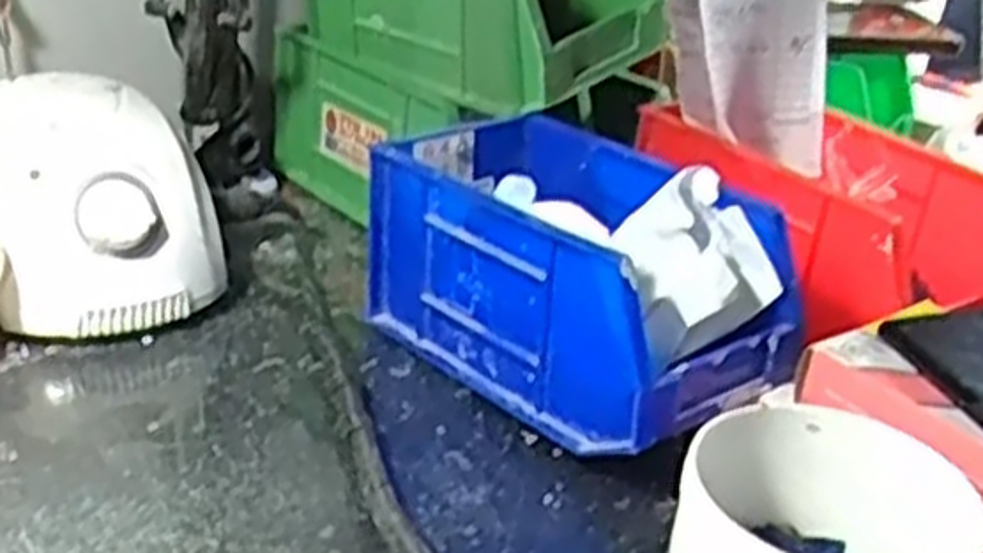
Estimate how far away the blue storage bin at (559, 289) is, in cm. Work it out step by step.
Opposite edges: (370, 180), (802, 349)
Actual size ≈ 19.9 cm
Apparent size = √((802 − 370)² + (349 − 180)²) = 464 px
Focal length ≈ 1250 px
Distance = focal length × actual size ÷ apparent size = 1250 × 19.9 ÷ 464 = 53.6 cm
